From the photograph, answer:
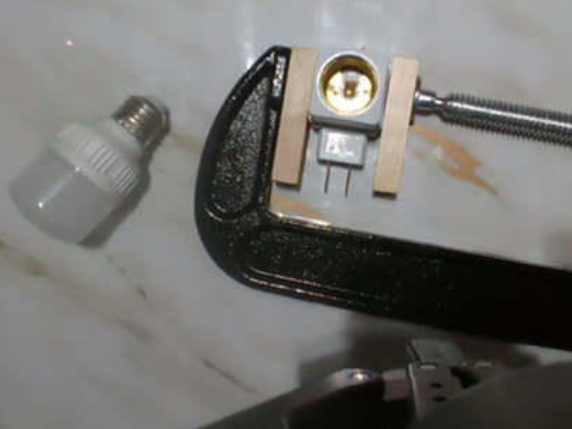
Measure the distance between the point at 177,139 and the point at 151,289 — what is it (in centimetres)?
9.1

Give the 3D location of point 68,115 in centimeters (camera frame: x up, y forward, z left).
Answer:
(5.9, 38.7, 12.9)

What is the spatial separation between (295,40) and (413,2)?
0.071 metres

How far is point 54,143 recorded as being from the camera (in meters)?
0.345

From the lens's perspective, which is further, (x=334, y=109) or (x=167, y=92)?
(x=167, y=92)

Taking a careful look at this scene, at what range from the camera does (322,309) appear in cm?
37.8

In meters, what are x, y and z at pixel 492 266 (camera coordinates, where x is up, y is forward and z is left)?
(-0.029, 0.354, -0.116)

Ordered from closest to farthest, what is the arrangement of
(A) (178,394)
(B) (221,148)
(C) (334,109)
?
(C) (334,109), (B) (221,148), (A) (178,394)

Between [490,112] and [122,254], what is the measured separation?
23.0 cm

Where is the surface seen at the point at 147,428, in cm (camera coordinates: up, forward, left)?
(-12.8, 39.1, 8.2)

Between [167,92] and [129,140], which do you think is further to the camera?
[167,92]

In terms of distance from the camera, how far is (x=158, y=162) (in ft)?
1.258

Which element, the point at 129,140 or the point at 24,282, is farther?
the point at 24,282

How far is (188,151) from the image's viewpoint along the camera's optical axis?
1.252 ft

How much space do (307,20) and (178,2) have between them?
3.01 inches

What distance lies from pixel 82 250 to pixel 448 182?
0.221 metres

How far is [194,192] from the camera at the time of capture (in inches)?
15.04

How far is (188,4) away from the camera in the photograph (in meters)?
0.379

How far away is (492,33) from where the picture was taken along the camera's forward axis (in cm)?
36.3

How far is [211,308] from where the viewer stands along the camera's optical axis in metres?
0.384

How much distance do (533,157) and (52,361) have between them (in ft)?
1.014

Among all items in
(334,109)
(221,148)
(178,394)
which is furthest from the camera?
(178,394)

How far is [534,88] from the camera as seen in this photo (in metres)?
0.361
